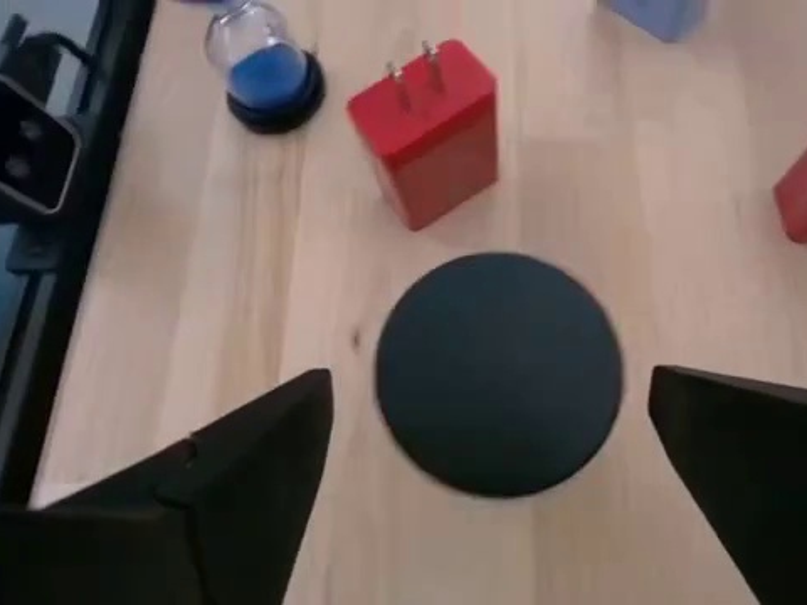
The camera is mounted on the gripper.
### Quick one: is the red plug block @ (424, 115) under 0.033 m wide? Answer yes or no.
no

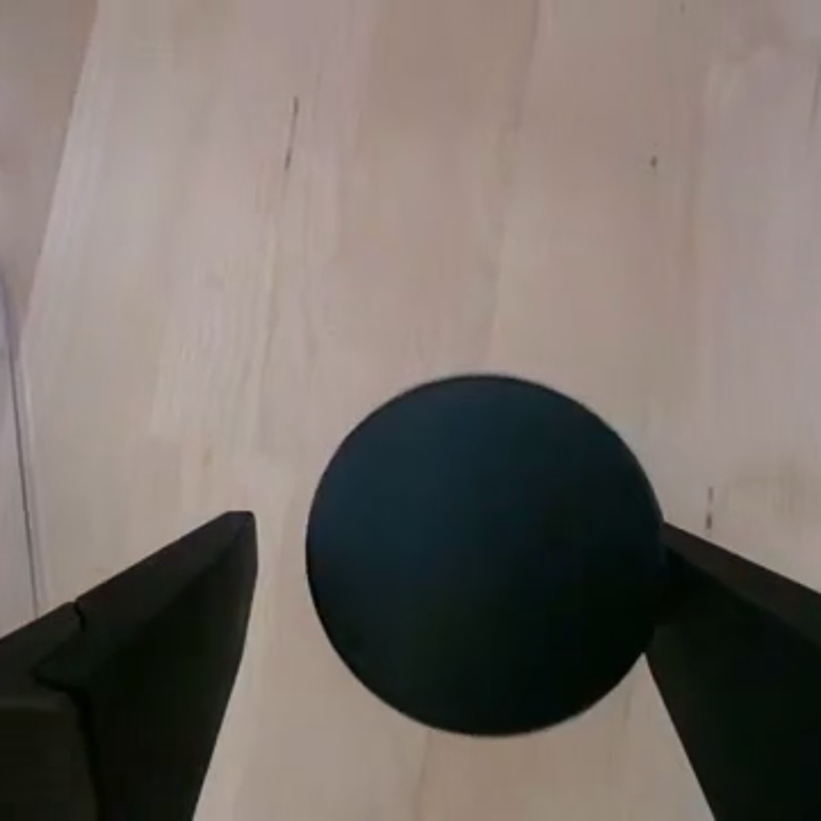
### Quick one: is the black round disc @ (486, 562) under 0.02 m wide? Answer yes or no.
no

